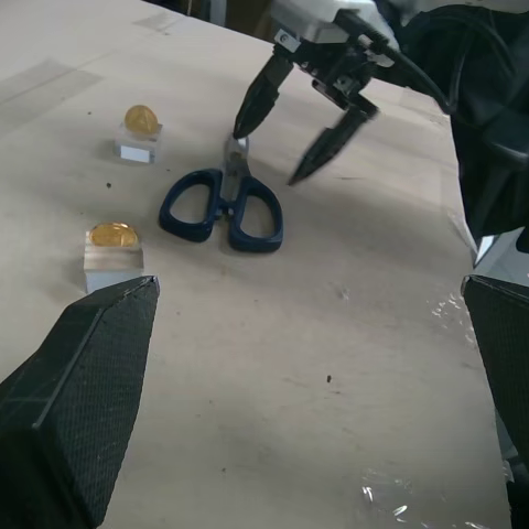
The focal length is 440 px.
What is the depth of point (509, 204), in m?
0.86
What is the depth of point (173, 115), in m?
0.38
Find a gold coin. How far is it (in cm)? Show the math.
Pixel: (112, 234)
Edge pixels: (89, 234), (136, 234)
Apparent span = 136 - 89 = 47 px
Real span ≈ 2.3 cm
Distance = focal length * real span / apparent span = 440 * 2.3 / 47 = 21.5 cm
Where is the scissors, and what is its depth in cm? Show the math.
Pixel: (233, 184)
Edge pixels: (178, 181), (277, 201)
Apparent span = sqrt((277 - 178)^2 + (201 - 181)^2) = 101 px
Real span ≈ 6.9 cm
Distance = focal length * real span / apparent span = 440 * 6.9 / 101 = 30.1 cm
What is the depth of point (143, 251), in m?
0.25
